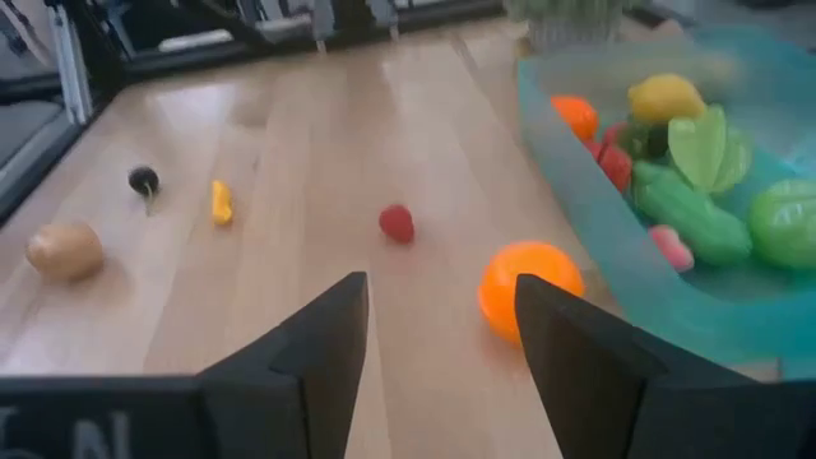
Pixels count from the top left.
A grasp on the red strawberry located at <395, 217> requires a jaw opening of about 0.9in.
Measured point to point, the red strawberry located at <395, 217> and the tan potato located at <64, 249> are 9.3in apart.
